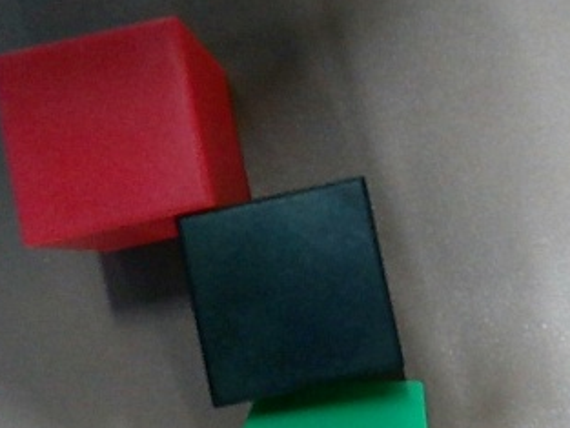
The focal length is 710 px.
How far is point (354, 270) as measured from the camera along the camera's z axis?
0.122m

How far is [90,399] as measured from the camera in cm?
16.8

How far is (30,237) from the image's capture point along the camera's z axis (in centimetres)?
13.1

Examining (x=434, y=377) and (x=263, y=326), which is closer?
(x=263, y=326)

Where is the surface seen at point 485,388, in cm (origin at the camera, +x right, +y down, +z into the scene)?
(4.6, 4.0, 15.5)

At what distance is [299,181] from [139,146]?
4.4 cm

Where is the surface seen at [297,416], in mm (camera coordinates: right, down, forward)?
(3, 39, 135)

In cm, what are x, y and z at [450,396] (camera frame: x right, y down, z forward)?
(3.8, 4.2, 15.6)

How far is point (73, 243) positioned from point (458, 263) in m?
0.080

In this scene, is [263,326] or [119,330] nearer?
[263,326]

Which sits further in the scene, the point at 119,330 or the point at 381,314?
the point at 119,330

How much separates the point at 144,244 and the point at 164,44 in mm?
55

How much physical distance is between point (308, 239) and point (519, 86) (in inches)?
2.62

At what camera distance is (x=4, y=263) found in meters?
0.171

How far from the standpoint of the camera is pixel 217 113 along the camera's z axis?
0.475 ft

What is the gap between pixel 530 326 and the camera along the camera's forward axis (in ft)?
0.503

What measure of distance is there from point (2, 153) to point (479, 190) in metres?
0.109

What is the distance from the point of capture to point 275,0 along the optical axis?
0.162 m

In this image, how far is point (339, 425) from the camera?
13.1cm

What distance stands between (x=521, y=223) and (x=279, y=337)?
0.213 feet

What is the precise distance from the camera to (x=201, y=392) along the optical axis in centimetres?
16.5
